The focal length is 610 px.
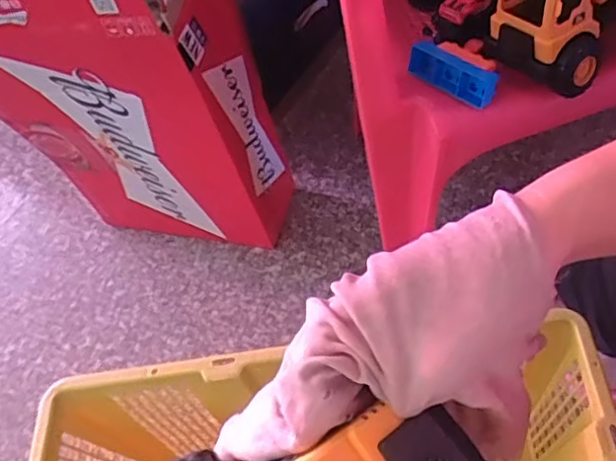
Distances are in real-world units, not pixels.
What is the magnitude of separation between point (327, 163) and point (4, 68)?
1.630 feet

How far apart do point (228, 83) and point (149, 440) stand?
0.40m

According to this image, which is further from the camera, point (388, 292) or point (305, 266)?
point (305, 266)

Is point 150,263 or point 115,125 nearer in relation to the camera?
point 115,125

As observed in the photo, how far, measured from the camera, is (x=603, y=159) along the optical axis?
25.6 centimetres

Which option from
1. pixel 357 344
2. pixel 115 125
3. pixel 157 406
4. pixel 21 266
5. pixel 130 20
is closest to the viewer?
pixel 357 344

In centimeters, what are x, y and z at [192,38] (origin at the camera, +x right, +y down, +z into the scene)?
(-10.7, -18.7, 60.7)

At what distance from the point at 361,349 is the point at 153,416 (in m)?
0.46

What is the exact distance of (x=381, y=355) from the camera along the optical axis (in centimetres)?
23.9

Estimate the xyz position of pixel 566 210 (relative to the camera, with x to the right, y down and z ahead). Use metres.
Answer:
(0.111, -0.008, 0.248)

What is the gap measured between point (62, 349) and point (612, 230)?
0.81m

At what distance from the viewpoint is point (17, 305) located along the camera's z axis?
3.161 ft

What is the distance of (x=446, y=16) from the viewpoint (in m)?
0.61

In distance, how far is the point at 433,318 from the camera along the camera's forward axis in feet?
0.78

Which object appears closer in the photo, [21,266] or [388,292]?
[388,292]

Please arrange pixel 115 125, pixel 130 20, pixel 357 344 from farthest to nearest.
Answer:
pixel 115 125
pixel 130 20
pixel 357 344

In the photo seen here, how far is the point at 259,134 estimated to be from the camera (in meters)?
0.81

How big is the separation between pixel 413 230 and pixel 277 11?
52.4 centimetres

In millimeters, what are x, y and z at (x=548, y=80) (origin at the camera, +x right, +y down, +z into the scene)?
(232, -145, 556)

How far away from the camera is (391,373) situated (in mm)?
238

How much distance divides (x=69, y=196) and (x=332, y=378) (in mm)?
906

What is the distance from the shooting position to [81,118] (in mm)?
734

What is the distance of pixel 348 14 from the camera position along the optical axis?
0.51 meters
